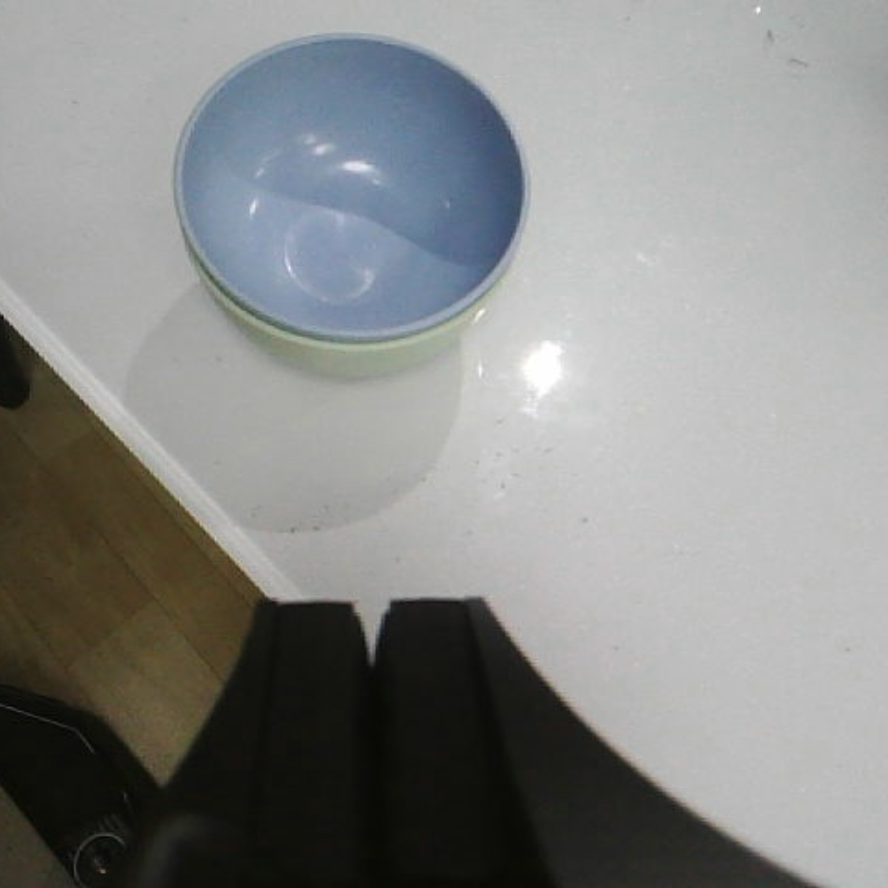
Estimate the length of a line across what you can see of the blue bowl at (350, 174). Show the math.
True size ≈ 13.4 cm
Edges: (176, 188), (524, 188)
Apparent size = 524 - 176 = 348 px
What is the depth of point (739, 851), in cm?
6.9
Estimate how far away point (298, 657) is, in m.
0.09
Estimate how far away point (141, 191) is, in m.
0.43
